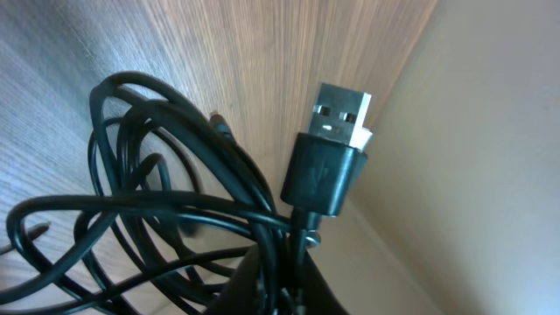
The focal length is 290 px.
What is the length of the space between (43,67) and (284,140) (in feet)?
1.05

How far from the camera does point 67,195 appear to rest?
18.7 cm

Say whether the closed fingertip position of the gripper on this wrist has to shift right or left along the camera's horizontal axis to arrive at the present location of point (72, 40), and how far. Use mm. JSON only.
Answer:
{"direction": "left", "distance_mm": 129}

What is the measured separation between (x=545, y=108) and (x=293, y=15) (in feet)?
1.18

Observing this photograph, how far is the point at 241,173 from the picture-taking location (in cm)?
9.0

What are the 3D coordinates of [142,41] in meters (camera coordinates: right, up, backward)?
(-0.099, 0.083, -0.201)

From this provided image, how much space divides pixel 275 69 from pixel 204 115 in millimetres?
91

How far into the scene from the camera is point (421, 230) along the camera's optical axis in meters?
0.75

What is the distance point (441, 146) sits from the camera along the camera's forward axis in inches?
21.58

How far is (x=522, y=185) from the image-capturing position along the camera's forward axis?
0.45 metres

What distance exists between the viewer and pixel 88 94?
0.21m

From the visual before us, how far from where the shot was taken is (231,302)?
0.191 ft

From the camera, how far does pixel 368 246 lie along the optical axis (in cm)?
94.0

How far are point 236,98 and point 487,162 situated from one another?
44.4cm

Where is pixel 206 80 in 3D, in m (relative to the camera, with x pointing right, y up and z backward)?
(-0.068, 0.073, -0.264)

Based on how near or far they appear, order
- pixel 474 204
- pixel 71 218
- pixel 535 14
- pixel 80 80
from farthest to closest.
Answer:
pixel 474 204, pixel 535 14, pixel 71 218, pixel 80 80

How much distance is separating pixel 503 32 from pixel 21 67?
500 mm

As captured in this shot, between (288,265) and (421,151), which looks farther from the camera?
(421,151)

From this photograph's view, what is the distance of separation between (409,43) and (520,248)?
1.408ft

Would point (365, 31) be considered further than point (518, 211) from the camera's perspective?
No

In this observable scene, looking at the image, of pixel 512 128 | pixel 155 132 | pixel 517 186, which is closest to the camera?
pixel 155 132

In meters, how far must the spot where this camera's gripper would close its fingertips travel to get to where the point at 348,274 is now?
0.90

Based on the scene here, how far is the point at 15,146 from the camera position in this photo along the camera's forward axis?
0.20 m

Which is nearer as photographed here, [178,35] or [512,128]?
[178,35]

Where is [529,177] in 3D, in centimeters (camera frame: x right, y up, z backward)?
(38.4, -2.9, -43.2)

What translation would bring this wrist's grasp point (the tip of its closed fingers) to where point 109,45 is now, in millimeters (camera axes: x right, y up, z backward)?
(-114, 110, -94)

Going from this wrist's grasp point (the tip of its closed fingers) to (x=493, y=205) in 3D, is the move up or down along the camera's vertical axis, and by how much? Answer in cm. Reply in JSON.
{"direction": "down", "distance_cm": 5.2}
